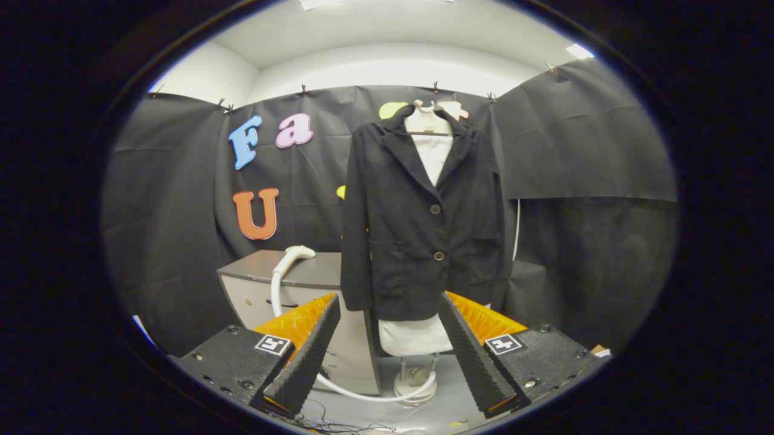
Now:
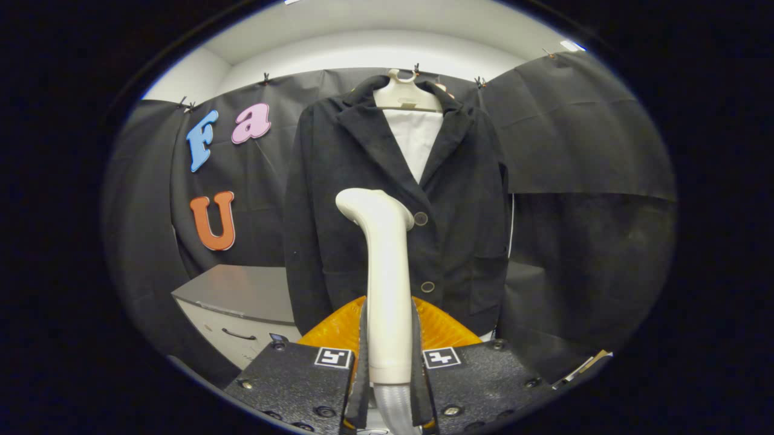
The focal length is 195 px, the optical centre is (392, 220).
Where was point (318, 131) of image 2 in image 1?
[368, 149]
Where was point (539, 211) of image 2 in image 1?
[540, 214]
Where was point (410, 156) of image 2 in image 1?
[429, 168]
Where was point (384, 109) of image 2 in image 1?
[412, 134]
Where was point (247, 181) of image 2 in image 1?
[291, 180]
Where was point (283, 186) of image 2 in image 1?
[324, 187]
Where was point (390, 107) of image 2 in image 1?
[416, 133]
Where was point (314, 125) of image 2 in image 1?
[365, 145]
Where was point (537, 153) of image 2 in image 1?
[536, 163]
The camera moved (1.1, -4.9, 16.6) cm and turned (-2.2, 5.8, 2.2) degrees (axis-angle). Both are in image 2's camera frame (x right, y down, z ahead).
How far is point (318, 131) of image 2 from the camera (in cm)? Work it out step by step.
In image 1: (368, 149)
Lens distortion: too large to triangulate
Estimated depth: about 27.6 cm
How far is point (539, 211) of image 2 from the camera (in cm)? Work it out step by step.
In image 1: (540, 214)
Lens distortion: too large to triangulate
Estimated depth: about 69.4 cm
